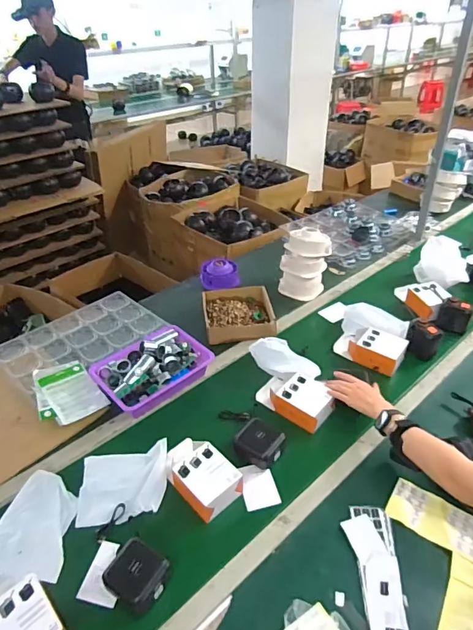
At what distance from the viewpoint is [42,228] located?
98.69 inches

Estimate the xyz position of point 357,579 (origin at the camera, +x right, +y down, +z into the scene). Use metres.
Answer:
(0.213, 0.466, 0.753)

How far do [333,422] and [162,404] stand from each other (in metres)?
0.436

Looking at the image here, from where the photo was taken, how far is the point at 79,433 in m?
1.031

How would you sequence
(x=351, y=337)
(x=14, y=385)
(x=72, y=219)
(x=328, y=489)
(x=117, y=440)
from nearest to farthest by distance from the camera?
1. (x=328, y=489)
2. (x=117, y=440)
3. (x=14, y=385)
4. (x=351, y=337)
5. (x=72, y=219)

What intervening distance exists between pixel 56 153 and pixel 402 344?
219.4 centimetres

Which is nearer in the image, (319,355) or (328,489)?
(328,489)

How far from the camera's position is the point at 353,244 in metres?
1.739

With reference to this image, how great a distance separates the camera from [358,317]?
1297 millimetres

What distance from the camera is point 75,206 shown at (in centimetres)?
265.6

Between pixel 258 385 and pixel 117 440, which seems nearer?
pixel 117 440

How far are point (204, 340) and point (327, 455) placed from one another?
0.531 metres

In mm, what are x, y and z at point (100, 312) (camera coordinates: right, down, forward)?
(-453, -9, 1420)

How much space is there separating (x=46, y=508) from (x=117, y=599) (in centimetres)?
21.7

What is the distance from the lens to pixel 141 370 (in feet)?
3.588

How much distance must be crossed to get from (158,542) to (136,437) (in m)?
0.263

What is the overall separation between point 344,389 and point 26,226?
6.916ft

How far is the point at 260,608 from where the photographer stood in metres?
0.724

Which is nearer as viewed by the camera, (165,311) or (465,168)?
(165,311)

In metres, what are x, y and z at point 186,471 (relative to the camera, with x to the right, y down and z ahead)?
(-0.103, 0.323, 0.879)

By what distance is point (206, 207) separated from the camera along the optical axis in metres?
2.456

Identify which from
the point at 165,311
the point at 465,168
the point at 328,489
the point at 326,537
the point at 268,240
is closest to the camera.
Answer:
the point at 326,537

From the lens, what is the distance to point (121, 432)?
1035mm
